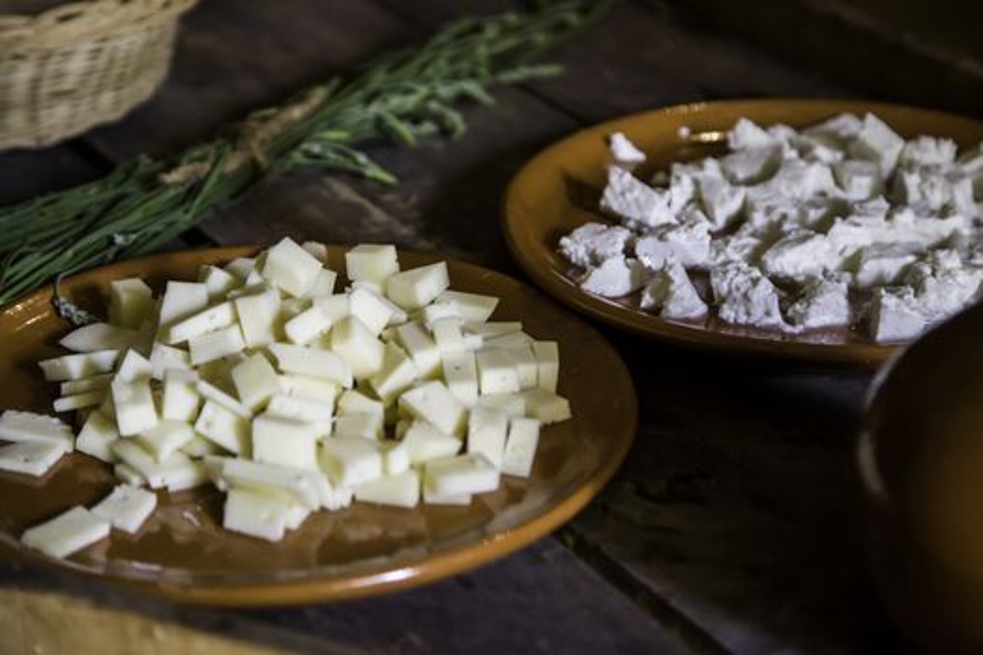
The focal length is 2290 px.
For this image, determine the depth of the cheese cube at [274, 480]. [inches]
Approx. 26.8 in.
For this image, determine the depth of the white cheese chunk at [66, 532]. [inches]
Approx. 26.7 in.
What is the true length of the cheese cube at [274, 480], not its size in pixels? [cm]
Approx. 3.0 cm.
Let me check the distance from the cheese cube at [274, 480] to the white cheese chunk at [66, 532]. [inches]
Approx. 2.5 in.
